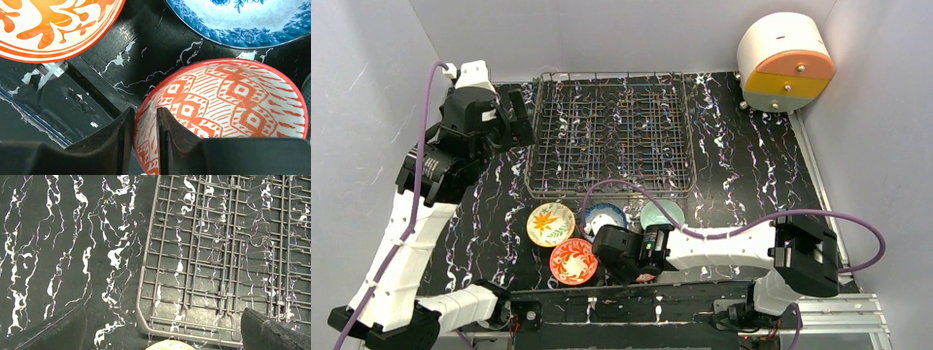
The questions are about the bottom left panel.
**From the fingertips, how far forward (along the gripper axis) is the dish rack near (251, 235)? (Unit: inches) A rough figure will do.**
approximately 13 in

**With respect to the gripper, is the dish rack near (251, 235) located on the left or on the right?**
right

